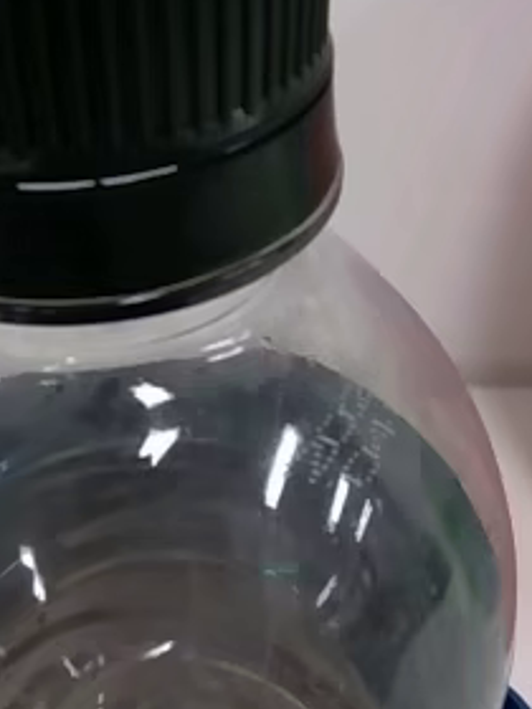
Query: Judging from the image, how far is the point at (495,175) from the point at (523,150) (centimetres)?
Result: 1.4 cm.
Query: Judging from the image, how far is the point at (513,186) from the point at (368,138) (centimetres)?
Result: 6.0 cm.
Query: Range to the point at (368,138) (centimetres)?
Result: 38.0 cm.
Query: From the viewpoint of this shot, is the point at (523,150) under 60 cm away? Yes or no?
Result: Yes.
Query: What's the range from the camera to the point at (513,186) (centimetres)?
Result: 39.2 cm.
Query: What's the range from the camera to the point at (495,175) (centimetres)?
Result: 39.0 cm.
